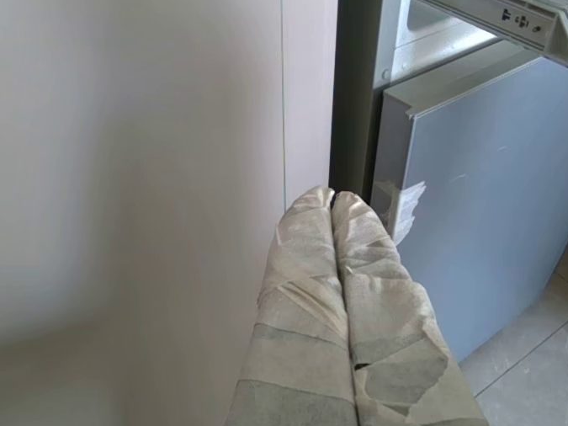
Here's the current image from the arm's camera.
Input: How much distance separates the camera from the point at (46, 98)?
(A) 5.6 in (B) 3.4 in (C) 9.2 in (D) 15.3 in
Output: (D)
Input: Tell which is farther away: the point at (488, 371) or the point at (251, 157).
(A) the point at (488, 371) (B) the point at (251, 157)
Output: (A)
Input: How far is the point at (541, 60) from me, looking through this camera?
(A) 2.6 in (B) 11.7 in (C) 24.9 in (D) 5.5 in
Output: (C)
Input: between the point at (484, 268) and the point at (66, 175) which is further from camera
(A) the point at (66, 175) (B) the point at (484, 268)
Output: (B)
Input: Give the depth of the point at (78, 231) relative to the camera.
(A) 37.5 in (B) 18.2 in
Output: (B)
Input: Could you work out the distance between the point at (541, 60) and the point at (488, 371)?
(A) 29.9 in (B) 14.8 in
Output: (A)
